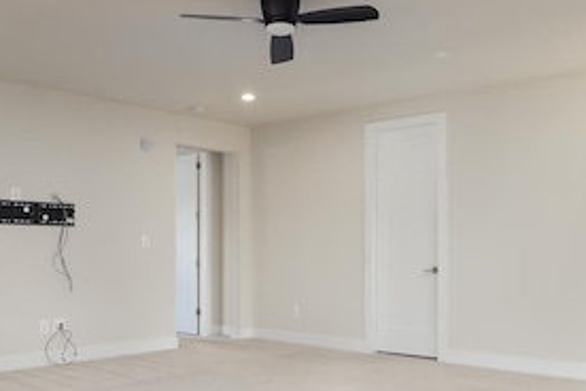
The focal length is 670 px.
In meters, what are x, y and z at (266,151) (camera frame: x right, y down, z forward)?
(-0.32, -0.51, 8.27)

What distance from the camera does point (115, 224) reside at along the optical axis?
692 cm

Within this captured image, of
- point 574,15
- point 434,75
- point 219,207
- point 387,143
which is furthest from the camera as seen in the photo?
point 219,207

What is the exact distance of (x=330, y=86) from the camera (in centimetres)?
637

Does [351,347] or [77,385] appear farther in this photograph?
[351,347]

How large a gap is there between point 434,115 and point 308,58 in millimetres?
1847

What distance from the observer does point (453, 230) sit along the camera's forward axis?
21.3ft

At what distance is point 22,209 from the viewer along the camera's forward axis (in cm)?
618

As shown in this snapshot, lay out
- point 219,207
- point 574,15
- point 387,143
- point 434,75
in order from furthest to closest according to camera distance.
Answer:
point 219,207, point 387,143, point 434,75, point 574,15

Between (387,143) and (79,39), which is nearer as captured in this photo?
(79,39)

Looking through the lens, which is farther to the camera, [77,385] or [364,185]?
[364,185]

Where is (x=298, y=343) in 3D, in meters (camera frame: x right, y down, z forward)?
(0.06, 1.75, 7.71)

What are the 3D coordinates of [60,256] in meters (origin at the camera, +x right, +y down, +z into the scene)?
(-2.25, 0.60, 6.43)

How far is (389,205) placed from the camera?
23.2 feet

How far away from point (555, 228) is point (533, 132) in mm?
889

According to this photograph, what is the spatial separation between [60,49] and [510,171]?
402 centimetres

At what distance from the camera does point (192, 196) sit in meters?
8.80

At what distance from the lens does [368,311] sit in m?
7.09

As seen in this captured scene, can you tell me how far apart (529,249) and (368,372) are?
184cm

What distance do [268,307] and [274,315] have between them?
145 mm

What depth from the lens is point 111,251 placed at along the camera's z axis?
6862 mm

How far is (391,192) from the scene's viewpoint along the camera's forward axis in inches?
278

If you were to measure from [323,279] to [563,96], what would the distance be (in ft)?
10.3
